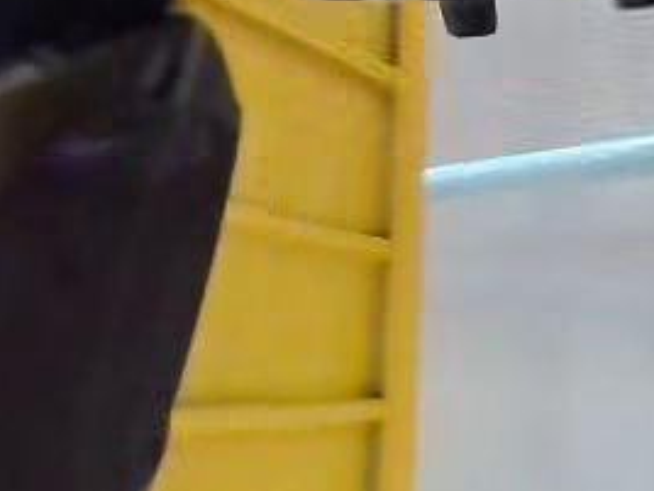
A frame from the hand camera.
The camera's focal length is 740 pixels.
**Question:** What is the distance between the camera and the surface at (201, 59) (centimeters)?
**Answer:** 5.6 cm

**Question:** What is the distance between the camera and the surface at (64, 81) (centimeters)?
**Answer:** 4.8 cm

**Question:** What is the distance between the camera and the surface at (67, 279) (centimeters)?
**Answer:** 5.4 cm

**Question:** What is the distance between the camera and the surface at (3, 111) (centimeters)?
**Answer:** 4.6 cm

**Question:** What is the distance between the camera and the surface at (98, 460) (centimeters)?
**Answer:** 6.2 cm

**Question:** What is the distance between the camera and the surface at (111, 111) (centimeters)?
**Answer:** 5.2 cm

